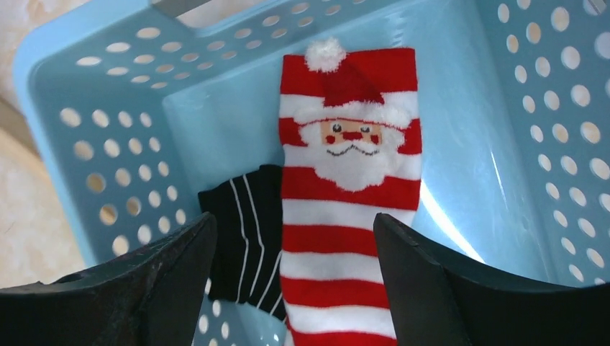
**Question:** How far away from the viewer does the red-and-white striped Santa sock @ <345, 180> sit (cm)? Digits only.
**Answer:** 17.7

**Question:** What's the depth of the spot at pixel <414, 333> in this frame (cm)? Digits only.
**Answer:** 9.8

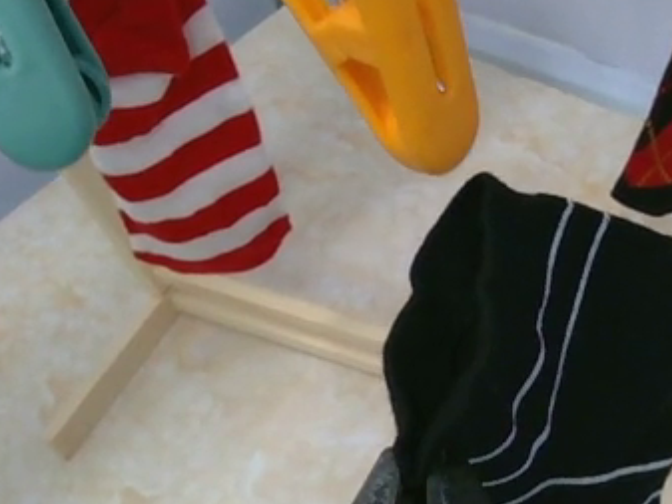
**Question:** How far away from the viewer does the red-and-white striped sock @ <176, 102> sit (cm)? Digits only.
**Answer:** 34.8

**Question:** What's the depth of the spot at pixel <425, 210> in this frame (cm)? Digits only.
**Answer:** 65.4

